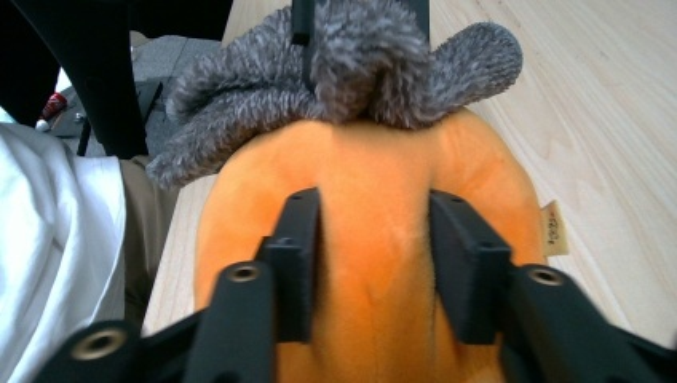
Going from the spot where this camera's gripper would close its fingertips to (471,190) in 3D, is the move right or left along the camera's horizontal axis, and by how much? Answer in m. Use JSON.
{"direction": "right", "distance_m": 0.029}

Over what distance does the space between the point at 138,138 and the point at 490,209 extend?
1.668 feet

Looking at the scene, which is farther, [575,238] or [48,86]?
[48,86]

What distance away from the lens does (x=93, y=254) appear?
10.19 inches

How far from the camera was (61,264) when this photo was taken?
0.242 meters

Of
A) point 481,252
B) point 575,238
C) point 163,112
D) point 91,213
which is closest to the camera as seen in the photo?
point 481,252

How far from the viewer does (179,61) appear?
1.464 metres

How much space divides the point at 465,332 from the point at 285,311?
38 mm

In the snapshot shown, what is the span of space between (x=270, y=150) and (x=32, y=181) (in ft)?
0.833

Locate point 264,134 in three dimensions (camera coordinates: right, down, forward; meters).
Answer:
(-0.025, -0.019, 0.119)

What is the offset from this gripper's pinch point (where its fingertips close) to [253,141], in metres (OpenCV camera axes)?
(-0.038, -0.024, 0.008)

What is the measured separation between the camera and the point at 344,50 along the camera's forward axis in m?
0.103

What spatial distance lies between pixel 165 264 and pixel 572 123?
28.6 centimetres

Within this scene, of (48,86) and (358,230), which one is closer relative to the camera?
(358,230)

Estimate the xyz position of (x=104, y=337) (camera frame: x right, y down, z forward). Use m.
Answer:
(-0.036, 0.022, 0.053)

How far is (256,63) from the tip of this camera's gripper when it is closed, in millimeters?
68

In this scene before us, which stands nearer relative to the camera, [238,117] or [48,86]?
[238,117]

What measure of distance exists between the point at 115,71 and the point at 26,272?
0.269 meters

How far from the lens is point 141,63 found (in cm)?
145.4

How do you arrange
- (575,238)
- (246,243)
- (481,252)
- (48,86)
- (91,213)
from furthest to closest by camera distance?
1. (48,86)
2. (91,213)
3. (575,238)
4. (246,243)
5. (481,252)

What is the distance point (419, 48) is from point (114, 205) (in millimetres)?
284

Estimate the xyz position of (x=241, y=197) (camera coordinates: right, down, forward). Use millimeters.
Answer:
(-27, 2, 98)

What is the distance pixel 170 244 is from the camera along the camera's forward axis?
189mm

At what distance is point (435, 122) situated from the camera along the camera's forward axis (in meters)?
0.109

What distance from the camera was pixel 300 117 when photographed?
11.3 centimetres

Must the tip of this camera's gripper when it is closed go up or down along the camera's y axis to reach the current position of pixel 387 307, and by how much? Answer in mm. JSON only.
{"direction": "down", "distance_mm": 20}

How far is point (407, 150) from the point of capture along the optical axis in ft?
0.325
